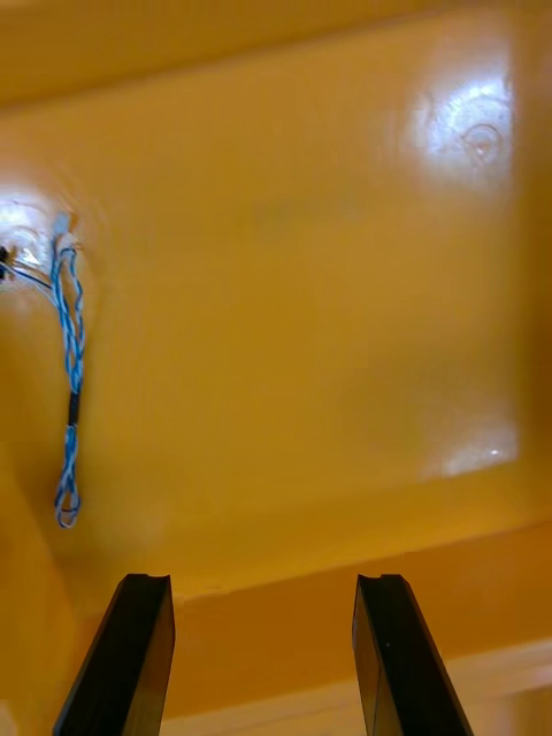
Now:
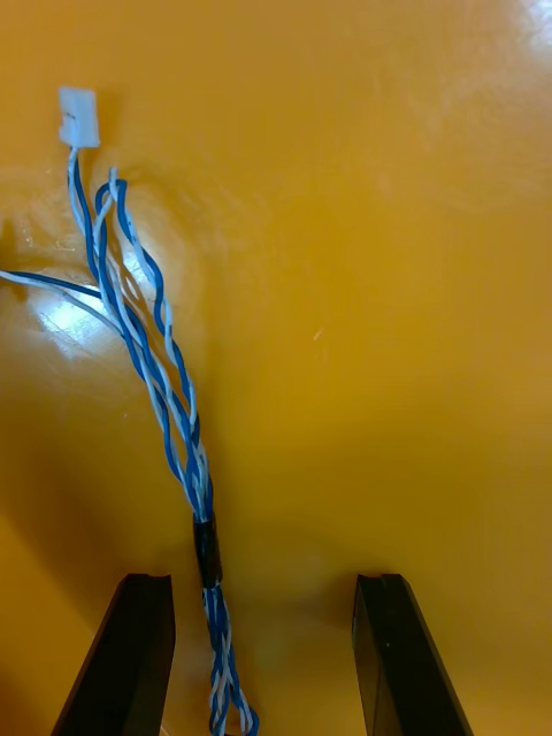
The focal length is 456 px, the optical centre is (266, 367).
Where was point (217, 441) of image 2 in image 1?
[89, 360]
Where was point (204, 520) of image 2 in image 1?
[75, 393]
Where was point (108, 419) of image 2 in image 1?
[41, 341]
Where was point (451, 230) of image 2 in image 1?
[195, 299]
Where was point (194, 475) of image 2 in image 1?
[76, 373]
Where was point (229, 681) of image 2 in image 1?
[70, 476]
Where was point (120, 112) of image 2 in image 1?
[78, 223]
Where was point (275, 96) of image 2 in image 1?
[140, 236]
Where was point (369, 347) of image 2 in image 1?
[159, 335]
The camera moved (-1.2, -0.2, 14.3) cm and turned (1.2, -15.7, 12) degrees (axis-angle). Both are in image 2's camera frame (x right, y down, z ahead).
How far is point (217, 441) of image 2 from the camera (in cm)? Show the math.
Same point in image 1: (89, 360)
Lens distortion: small
With the camera's turn undone = (89, 360) rotated by (-1.2, 15.7, -12) degrees = (224, 392)
Disparity in y = 392 - 441 = -49 px
Pixels from centre = 392 - 367 = 25 px
Depth = (focal length * move down - pixels from centre * move ahead) / disparity = (456 * (-0.2) - 25 * 14.3) / (-49) = (-91.2 - 357.5) / (-49) = -448.7 / (-49) = 9.2 cm
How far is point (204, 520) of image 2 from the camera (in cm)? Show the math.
Same point in image 1: (75, 393)
Lens distortion: small
With the camera's turn undone = (75, 393) rotated by (-1.2, 15.7, -12) degrees = (218, 424)
Disparity in y = 424 - 520 = -96 px
Pixels from centre = 424 - 367 = 57 px
Depth = (focal length * move down - pixels from centre * move ahead) / disparity = (456 * (-0.2) - 57 * 14.3) / (-96) = (-91.2 - 815.1) / (-96) = -906.3 / (-96) = 9.4 cm
